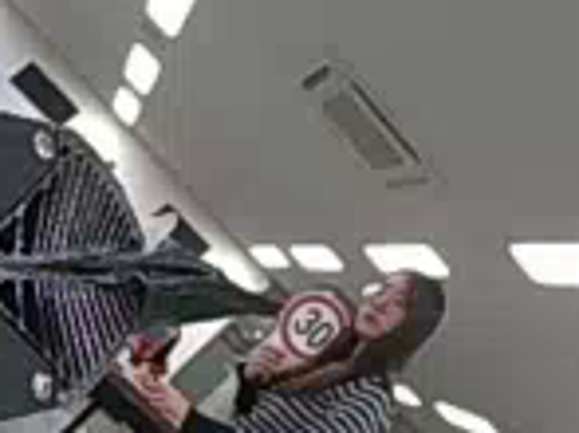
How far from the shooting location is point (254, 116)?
225.76 inches

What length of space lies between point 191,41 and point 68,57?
114.17 inches

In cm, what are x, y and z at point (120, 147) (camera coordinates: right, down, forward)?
(-144.6, -59.4, 781.4)

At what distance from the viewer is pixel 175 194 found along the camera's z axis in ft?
25.950

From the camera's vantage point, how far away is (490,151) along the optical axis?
150.89 inches

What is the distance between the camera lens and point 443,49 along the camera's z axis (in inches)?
140.28

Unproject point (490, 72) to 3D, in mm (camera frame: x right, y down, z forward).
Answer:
(815, -582, 3413)

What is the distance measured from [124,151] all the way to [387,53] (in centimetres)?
432.7

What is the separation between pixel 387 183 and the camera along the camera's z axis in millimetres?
4915

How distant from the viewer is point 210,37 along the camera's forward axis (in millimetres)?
5326

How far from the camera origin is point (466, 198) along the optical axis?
4.321 m

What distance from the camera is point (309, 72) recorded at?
15.259ft

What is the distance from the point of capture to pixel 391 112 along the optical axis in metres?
4.305

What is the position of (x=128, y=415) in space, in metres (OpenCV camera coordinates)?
(-0.317, 0.400, 1.753)
